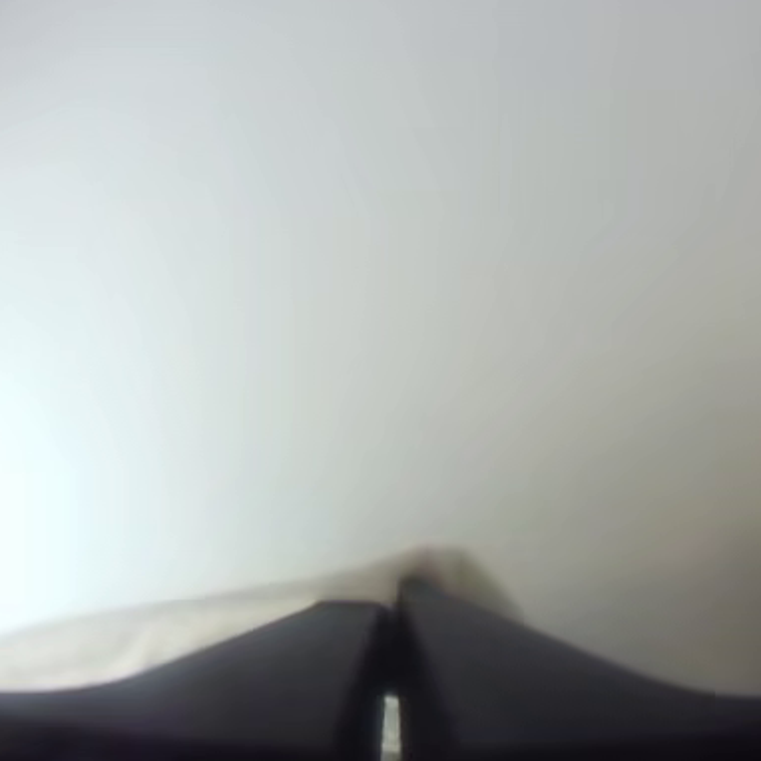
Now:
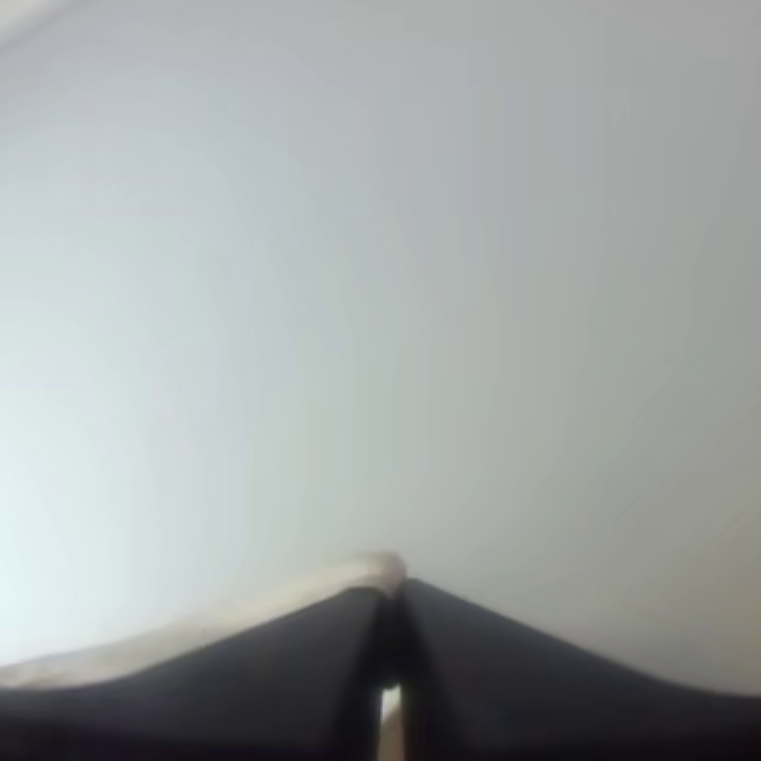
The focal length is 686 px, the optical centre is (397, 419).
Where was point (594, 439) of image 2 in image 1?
[701, 288]
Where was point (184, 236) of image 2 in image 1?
[199, 101]
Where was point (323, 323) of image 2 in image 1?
[365, 175]
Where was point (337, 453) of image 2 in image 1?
[393, 325]
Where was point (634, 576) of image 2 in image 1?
[758, 457]
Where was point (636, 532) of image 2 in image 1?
[758, 402]
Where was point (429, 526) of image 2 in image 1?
[508, 407]
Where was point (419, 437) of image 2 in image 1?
[489, 298]
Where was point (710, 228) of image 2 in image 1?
out of view
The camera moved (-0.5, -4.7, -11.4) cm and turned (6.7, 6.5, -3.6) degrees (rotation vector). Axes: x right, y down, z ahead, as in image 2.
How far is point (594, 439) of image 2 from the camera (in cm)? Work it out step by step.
In image 1: (701, 288)
Lens distortion: too large to triangulate
Depth ≈ 61.4 cm
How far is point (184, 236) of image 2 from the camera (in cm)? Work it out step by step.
In image 1: (199, 101)
Lens distortion: too large to triangulate
Depth ≈ 70.7 cm
